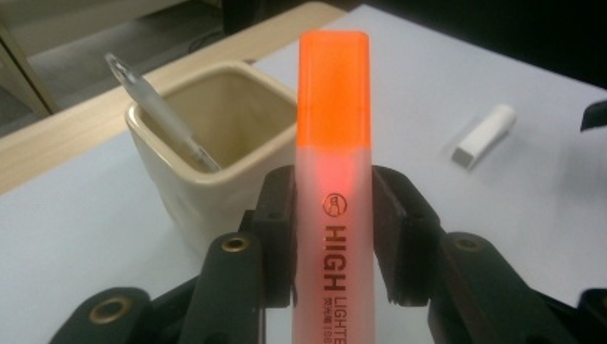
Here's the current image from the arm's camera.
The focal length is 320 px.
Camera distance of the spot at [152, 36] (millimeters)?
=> 1698 millimeters.
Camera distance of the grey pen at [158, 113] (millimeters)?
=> 171 millimeters.
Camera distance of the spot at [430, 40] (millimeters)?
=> 462 millimeters.
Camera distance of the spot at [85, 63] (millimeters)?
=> 1499 millimeters.
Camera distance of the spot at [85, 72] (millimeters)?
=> 1454 millimeters.
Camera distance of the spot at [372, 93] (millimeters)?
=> 370 millimeters.
